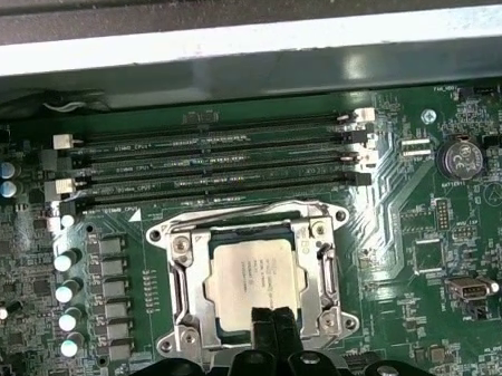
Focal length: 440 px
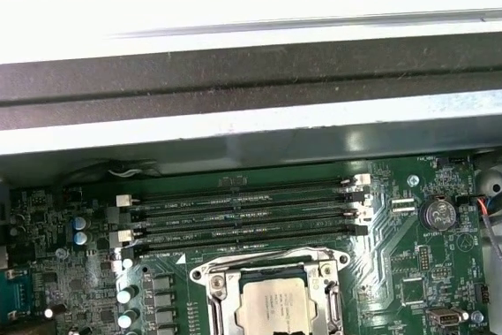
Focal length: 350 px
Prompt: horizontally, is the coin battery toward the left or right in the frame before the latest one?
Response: Right

